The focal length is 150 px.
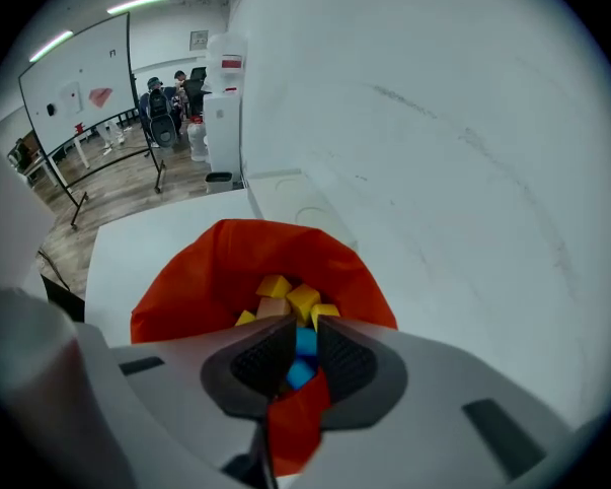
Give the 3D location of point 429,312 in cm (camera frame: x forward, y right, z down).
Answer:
(16.7, 16.9, 9.5)

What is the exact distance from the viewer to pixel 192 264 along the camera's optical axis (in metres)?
0.097

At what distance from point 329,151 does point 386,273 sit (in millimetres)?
245

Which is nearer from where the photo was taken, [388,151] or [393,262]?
[388,151]

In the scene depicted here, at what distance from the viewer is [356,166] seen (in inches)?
8.89

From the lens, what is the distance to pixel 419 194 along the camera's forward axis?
0.498ft

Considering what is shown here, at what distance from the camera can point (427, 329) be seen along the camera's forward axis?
0.558 ft

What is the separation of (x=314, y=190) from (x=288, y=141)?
21.1cm

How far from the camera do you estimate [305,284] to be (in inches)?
7.25

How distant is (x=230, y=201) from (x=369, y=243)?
1.113 ft

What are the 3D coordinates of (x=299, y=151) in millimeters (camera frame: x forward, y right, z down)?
(365, -16, -244)

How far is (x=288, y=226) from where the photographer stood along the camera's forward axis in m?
0.115

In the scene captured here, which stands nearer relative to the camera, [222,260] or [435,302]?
[222,260]

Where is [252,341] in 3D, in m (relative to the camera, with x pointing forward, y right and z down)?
(0.069, -0.027, 0.050)

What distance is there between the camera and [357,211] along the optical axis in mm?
251

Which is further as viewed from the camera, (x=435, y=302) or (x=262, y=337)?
(x=435, y=302)

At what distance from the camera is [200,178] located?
1388 millimetres

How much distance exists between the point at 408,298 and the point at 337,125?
31.0 cm

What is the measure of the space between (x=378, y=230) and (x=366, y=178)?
84mm

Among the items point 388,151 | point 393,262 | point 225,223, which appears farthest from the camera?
point 393,262

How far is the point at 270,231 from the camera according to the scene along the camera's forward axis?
4.46 inches

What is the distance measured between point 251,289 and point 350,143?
10.43 inches

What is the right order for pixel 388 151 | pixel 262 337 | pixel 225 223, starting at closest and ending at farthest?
pixel 262 337 < pixel 225 223 < pixel 388 151
